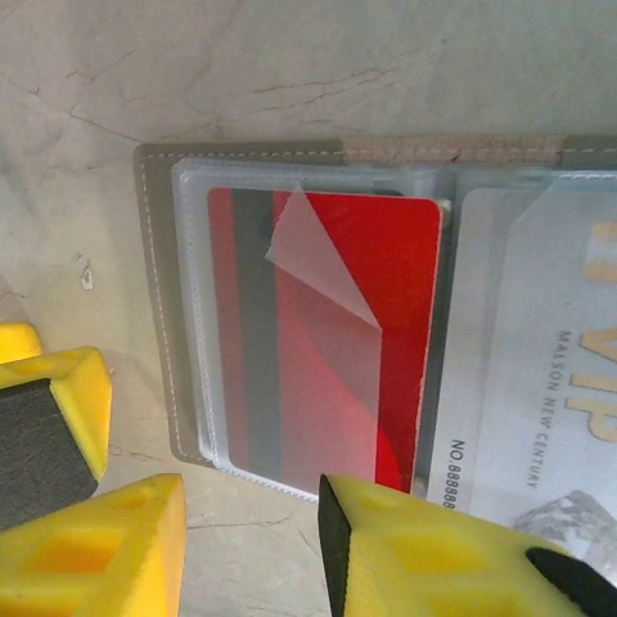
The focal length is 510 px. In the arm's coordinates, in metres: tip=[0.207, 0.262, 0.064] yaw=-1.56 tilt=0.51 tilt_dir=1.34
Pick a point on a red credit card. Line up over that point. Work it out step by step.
Red credit card: pixel (386, 321)
Spot straight below the gripper: (332, 397)
Offset right in the image ≈ 0.012 m
Offset up in the image ≈ 0.023 m
Image right, in the arm's axes = (cos(yaw), sin(yaw)) = (cos(-1.56), sin(-1.56)) = (0.011, -1.000)
Image up, in the arm's axes = (-sin(yaw), cos(yaw)) = (1.000, 0.011)
Move = offset right * image right + offset up * image up = 0.012 * (0.011, -1.000) + 0.023 * (1.000, 0.011) = (0.023, -0.012) m
Goal = tip + move = (0.207, 0.262) + (0.023, -0.012) = (0.230, 0.250) m
Length of the move = sqrt(0.023^2 + (-0.012)^2) = 0.026 m
Lined up before the move (within 0.02 m)? 0.026 >= 0.02, so no
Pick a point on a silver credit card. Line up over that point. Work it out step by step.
Silver credit card: pixel (573, 386)
Spot straight below the gripper: (332, 397)
Offset right in the image ≈ 0.051 m
Offset up in the image ≈ 0.013 m
Image right, in the arm's axes = (cos(yaw), sin(yaw)) = (cos(-1.56), sin(-1.56)) = (0.011, -1.000)
Image up, in the arm's axes = (-sin(yaw), cos(yaw)) = (1.000, 0.011)
Move = offset right * image right + offset up * image up = 0.051 * (0.011, -1.000) + 0.013 * (1.000, 0.011) = (0.014, -0.051) m
Goal = tip + move = (0.207, 0.262) + (0.014, -0.051) = (0.221, 0.211) m
Length of the move = sqrt(0.014^2 + (-0.051)^2) = 0.053 m
Lined up before the move (within 0.02 m)? 0.053 >= 0.02, so no
